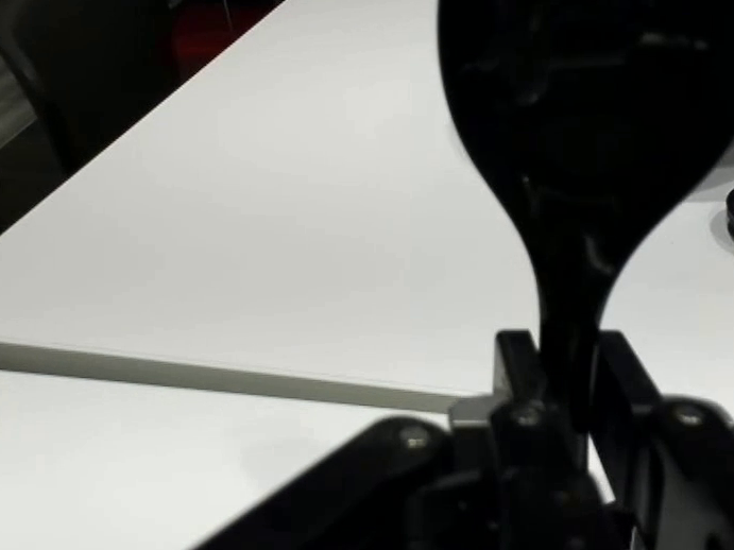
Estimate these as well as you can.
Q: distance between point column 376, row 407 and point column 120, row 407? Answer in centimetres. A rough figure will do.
15 centimetres
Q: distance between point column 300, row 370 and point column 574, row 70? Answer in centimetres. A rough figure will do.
35 centimetres
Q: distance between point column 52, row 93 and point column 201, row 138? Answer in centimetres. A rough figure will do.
19 centimetres
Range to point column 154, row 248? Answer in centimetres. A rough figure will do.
59 centimetres
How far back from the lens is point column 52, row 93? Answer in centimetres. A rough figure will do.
81 centimetres
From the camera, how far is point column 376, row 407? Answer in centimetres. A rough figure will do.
44 centimetres
